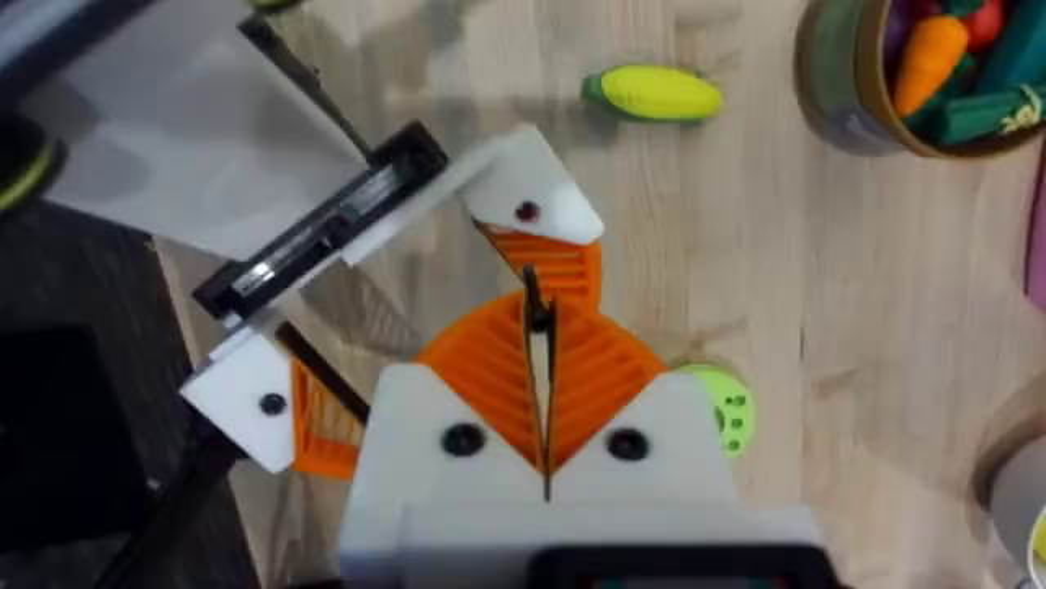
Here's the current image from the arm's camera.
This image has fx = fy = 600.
**How long would the yellow vegetable at x=657, y=94 be if I held it up to a ruler? Use a full sentence.**
The overall length of the yellow vegetable at x=657, y=94 works out to 9.1 cm.

**I'm curious how wide the yellow vegetable at x=657, y=94 is. Use a full sentence.**
The yellow vegetable at x=657, y=94 has a width of 3.5 cm.

**Of the empty holder at x=1020, y=504 and the yellow vegetable at x=657, y=94, which lies nearer to the camera? Use a full sentence.**
Between the empty holder at x=1020, y=504 and the yellow vegetable at x=657, y=94, the lens is nearest to the yellow vegetable.

